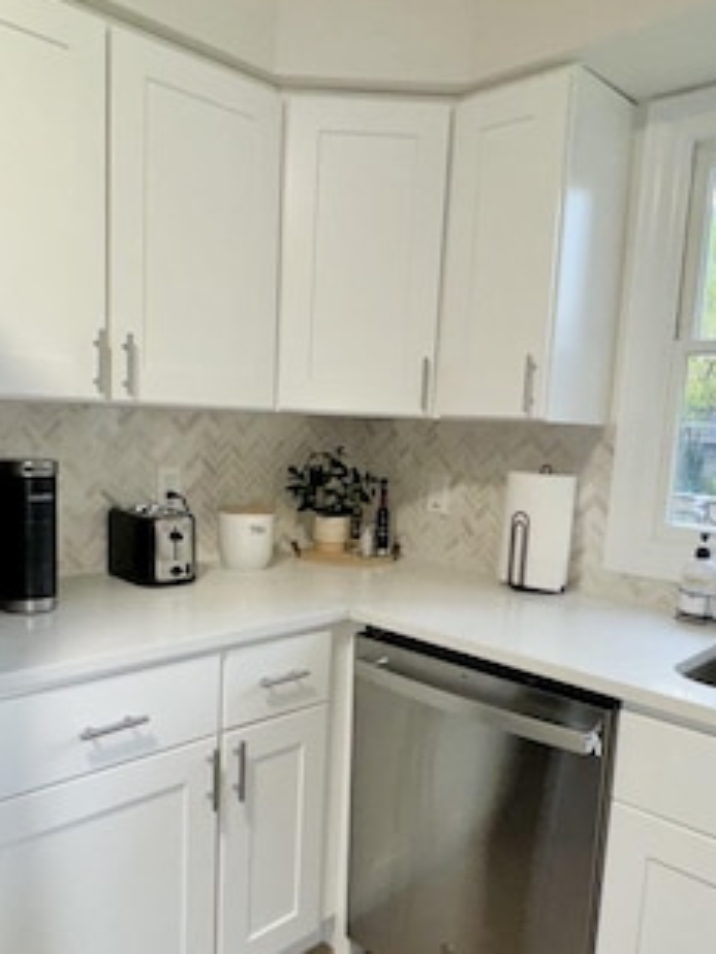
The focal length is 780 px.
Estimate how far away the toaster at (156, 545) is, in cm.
192.5
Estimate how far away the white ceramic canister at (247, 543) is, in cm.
216.4
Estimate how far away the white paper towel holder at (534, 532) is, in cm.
205.1
